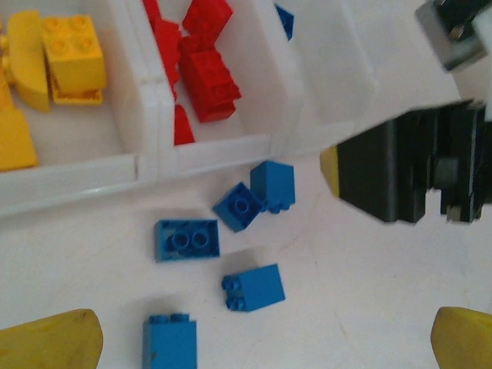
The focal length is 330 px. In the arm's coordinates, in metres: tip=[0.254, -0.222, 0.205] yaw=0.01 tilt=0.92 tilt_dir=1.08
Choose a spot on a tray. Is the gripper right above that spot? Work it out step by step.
Tray: at (75, 179)
Where the gripper would land: (133, 319)
Offset right in the image: about -0.053 m
Offset up in the image: about 0.088 m
Image right, in the arm's axes = (cos(yaw), sin(yaw)) = (cos(0.01), sin(0.01)) = (1.000, 0.010)
Image up, in the arm's axes = (-sin(yaw), cos(yaw)) = (-0.010, 1.000)
Move = offset right * image right + offset up * image up = -0.053 * (1.000, 0.010) + 0.088 * (-0.010, 1.000) = (-0.054, 0.087) m
Goal = tip + move = (0.254, -0.222) + (-0.054, 0.087) = (0.200, -0.135) m
Distance to move = sqrt((-0.054)^2 + 0.087^2) = 0.102 m
Lined up (within 0.02 m)? 0.102 >= 0.02, so no
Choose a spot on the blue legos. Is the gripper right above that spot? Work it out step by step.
Blue legos: at (253, 288)
Where the gripper would land: (133, 319)
Offset right in the image: about 0.085 m
Offset up in the image: about 0.023 m
Image right, in the arm's axes = (cos(yaw), sin(yaw)) = (cos(0.01), sin(0.01)) = (1.000, 0.010)
Image up, in the arm's axes = (-sin(yaw), cos(yaw)) = (-0.010, 1.000)
Move = offset right * image right + offset up * image up = 0.085 * (1.000, 0.010) + 0.023 * (-0.010, 1.000) = (0.085, 0.024) m
Goal = tip + move = (0.254, -0.222) + (0.085, 0.024) = (0.339, -0.198) m
Distance to move = sqrt(0.085^2 + 0.024^2) = 0.088 m
Lined up (within 0.02 m)? 0.088 >= 0.02, so no
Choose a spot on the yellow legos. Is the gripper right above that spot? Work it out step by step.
Yellow legos: at (72, 55)
Where the gripper would land: (133, 319)
Offset right in the image: about -0.067 m
Offset up in the image: about 0.162 m
Image right, in the arm's axes = (cos(yaw), sin(yaw)) = (cos(0.01), sin(0.01)) = (1.000, 0.010)
Image up, in the arm's axes = (-sin(yaw), cos(yaw)) = (-0.010, 1.000)
Move = offset right * image right + offset up * image up = -0.067 * (1.000, 0.010) + 0.162 * (-0.010, 1.000) = (-0.069, 0.161) m
Goal = tip + move = (0.254, -0.222) + (-0.069, 0.161) = (0.185, -0.061) m
Distance to move = sqrt((-0.069)^2 + 0.161^2) = 0.175 m
Lined up (within 0.02 m)? 0.175 >= 0.02, so no
